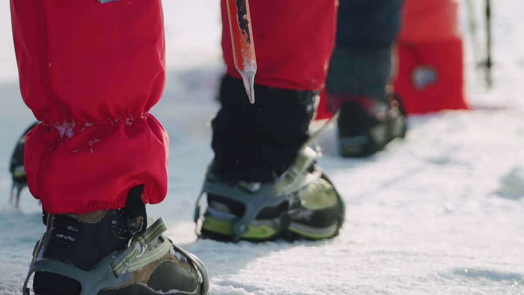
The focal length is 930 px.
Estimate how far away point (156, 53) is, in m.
1.344
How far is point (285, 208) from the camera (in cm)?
180.4
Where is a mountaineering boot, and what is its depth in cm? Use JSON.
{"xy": [113, 257], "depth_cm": 137.6}
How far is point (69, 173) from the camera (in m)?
1.312
